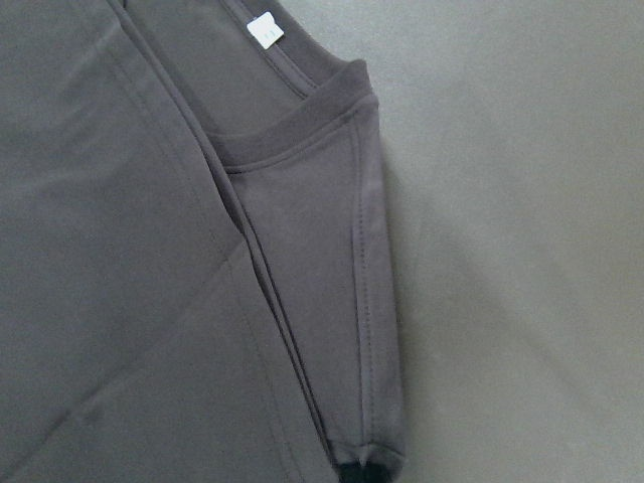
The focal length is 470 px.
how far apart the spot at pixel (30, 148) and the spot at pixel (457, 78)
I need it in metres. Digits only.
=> 0.235
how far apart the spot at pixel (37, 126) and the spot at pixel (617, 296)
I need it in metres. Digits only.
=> 0.311
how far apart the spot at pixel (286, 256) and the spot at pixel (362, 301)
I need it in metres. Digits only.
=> 0.045
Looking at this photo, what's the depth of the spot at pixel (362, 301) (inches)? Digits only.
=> 8.6
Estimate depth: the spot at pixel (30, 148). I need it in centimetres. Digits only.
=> 26.4
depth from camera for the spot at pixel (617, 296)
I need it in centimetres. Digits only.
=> 20.4
